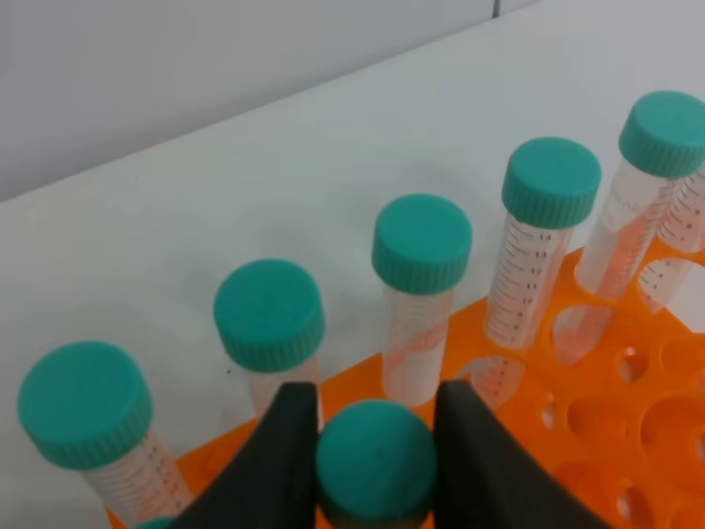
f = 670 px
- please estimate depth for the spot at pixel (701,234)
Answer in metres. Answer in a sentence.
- Seen from the camera, the spot at pixel (701,234) lies at a depth of 0.177 m.
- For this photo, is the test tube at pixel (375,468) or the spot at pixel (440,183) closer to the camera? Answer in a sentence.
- In the depth comparison of the test tube at pixel (375,468) and the spot at pixel (440,183), the closer one is the test tube at pixel (375,468).
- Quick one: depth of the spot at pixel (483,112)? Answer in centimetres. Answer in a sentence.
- The camera is separated from the spot at pixel (483,112) by 41.8 cm.
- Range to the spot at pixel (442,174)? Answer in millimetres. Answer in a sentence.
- Seen from the camera, the spot at pixel (442,174) lies at a depth of 373 mm.
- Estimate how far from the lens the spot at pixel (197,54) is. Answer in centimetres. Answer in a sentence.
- Relative to the camera, the spot at pixel (197,54) sits at a depth of 40.3 cm.
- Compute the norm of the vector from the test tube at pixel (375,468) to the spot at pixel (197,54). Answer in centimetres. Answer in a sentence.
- Measured point to point, the test tube at pixel (375,468) and the spot at pixel (197,54) are 35.2 cm apart.
